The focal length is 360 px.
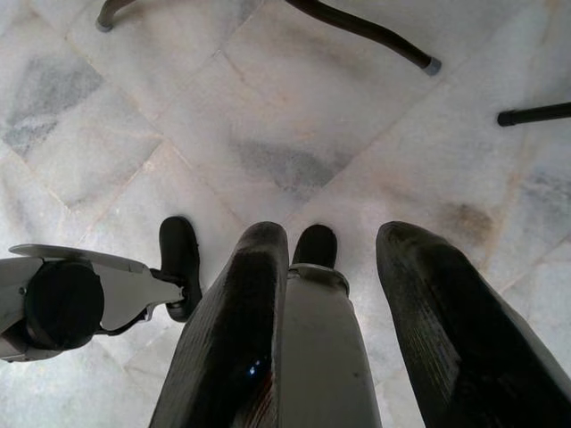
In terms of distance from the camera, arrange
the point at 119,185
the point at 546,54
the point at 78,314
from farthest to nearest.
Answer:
the point at 119,185 > the point at 546,54 > the point at 78,314

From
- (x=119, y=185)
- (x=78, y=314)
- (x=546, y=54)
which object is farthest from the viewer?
(x=119, y=185)

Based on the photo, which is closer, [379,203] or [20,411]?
[379,203]

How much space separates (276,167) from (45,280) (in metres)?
0.411

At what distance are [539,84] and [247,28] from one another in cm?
51.1

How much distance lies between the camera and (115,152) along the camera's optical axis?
2.327 ft

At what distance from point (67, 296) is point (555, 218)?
70.5 cm

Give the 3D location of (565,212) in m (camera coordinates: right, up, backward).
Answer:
(0.460, -0.005, -0.592)

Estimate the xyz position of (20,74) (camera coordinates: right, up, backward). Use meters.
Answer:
(-0.555, 0.283, -0.754)

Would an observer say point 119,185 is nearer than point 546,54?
No

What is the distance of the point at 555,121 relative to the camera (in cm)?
59.1

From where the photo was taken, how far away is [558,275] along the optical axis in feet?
1.954

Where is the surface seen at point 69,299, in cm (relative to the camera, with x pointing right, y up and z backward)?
(-20.9, -8.6, -34.6)

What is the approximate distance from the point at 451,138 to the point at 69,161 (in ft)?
2.402

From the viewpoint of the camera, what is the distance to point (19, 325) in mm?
312

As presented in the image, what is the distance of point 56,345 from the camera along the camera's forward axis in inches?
12.84

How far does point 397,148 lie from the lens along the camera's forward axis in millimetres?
627

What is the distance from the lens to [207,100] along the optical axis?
67.8 centimetres

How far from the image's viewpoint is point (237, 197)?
0.667 m

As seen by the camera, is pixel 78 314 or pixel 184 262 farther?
pixel 184 262

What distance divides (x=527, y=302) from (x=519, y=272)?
0.052m

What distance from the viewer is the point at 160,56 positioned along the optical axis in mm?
696

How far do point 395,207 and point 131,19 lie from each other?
62.4 cm
